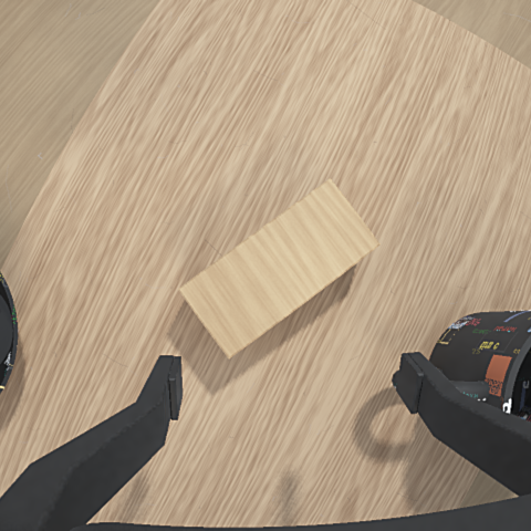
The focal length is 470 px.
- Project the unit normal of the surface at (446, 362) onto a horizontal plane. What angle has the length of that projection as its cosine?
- 0 deg.
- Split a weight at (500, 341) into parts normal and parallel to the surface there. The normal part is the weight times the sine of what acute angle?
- 0 deg.
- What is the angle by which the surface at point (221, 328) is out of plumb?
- 90 deg.
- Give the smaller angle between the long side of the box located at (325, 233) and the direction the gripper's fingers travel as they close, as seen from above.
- 37 deg.
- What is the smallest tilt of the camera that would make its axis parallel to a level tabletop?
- 84 deg.
